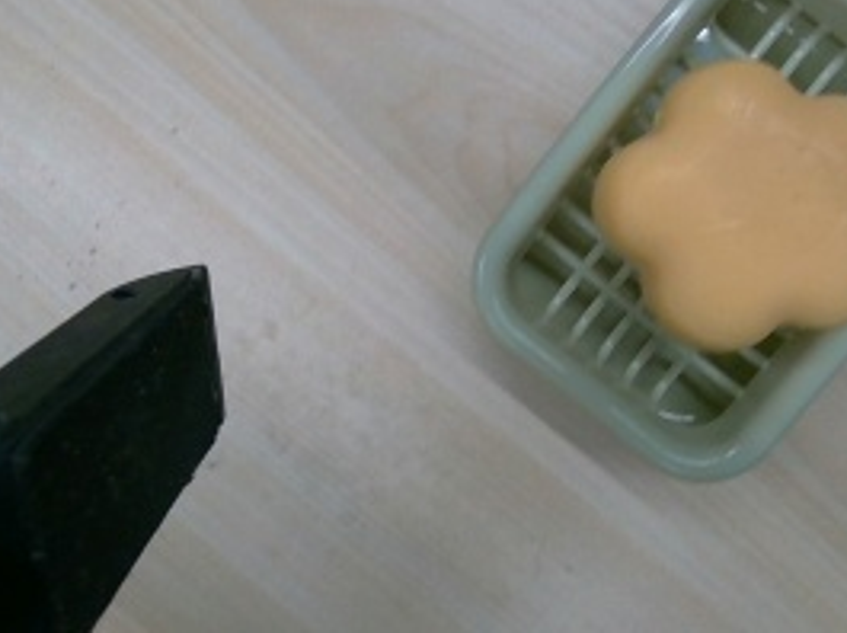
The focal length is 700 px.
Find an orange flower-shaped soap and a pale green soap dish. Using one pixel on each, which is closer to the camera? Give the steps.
Orange flower-shaped soap: at (752, 203), depth ≈ 14.7 cm
Pale green soap dish: at (564, 311), depth ≈ 19.1 cm
Comparison: 14.7 < 19.1
Closer to the camera: orange flower-shaped soap
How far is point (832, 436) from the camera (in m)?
0.195
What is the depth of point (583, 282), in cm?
19.3
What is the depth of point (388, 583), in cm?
20.1
